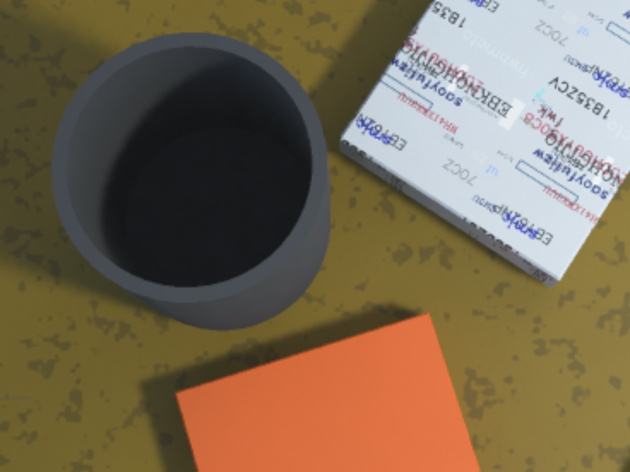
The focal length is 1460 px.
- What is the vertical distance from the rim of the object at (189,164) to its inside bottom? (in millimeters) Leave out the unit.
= 88
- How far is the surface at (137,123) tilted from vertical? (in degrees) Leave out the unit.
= 1
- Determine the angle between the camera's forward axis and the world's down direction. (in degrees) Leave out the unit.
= 9
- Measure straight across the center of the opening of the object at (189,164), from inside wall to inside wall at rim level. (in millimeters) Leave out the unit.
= 60
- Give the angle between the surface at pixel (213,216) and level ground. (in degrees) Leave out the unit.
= 0
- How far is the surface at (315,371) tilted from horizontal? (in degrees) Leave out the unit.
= 0
